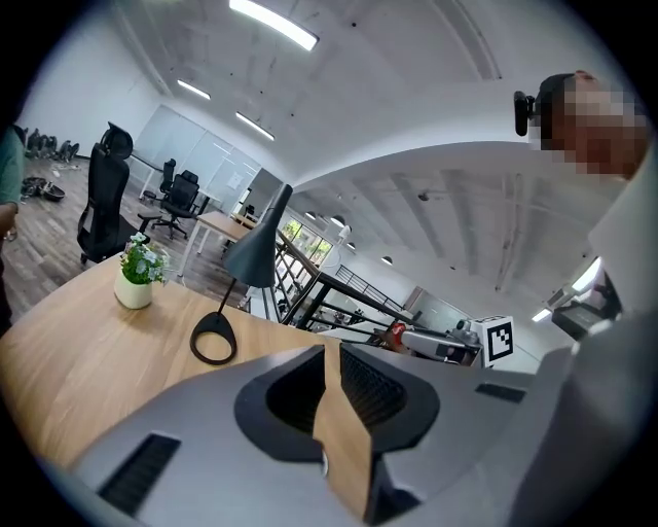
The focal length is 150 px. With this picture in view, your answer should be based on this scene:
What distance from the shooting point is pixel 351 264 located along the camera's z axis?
22.668ft

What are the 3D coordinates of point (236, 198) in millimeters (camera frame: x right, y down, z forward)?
(-2962, -2117, 4230)

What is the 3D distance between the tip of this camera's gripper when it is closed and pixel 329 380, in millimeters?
593

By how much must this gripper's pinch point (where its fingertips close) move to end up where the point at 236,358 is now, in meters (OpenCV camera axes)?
(-0.297, 0.235, 0.282)

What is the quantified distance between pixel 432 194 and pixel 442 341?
3.50 m

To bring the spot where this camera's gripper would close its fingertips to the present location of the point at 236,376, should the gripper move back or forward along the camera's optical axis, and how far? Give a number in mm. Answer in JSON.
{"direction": "back", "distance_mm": 52}

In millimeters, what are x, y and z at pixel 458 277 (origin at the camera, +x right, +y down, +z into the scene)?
(4341, 417, 4429)

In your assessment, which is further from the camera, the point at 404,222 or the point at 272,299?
the point at 404,222

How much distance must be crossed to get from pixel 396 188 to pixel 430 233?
1.64 m

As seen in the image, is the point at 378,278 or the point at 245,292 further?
the point at 378,278

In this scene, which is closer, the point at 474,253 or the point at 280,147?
the point at 474,253

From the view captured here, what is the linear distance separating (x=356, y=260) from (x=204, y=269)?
19.059 feet

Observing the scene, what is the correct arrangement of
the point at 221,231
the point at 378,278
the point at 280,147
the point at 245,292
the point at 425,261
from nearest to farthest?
the point at 221,231 → the point at 245,292 → the point at 280,147 → the point at 425,261 → the point at 378,278

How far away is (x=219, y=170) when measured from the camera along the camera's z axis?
3.63 meters

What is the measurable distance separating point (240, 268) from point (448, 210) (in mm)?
3762

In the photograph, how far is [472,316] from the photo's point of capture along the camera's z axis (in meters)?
4.49

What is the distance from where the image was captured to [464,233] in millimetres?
2876

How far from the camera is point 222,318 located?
1.556 ft

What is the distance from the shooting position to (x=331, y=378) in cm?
55.7

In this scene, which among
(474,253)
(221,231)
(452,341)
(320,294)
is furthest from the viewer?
(474,253)

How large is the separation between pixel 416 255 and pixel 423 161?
17.154 feet

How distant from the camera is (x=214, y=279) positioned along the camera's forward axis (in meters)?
1.87

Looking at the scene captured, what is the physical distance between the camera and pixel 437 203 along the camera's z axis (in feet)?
9.13

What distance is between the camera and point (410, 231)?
14.630ft

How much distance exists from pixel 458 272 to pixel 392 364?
6.05 m

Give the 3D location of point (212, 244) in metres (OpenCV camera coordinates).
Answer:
(-2.489, -0.436, 2.777)

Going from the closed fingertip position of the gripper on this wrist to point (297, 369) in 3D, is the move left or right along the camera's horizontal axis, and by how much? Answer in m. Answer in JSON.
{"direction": "left", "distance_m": 0.026}
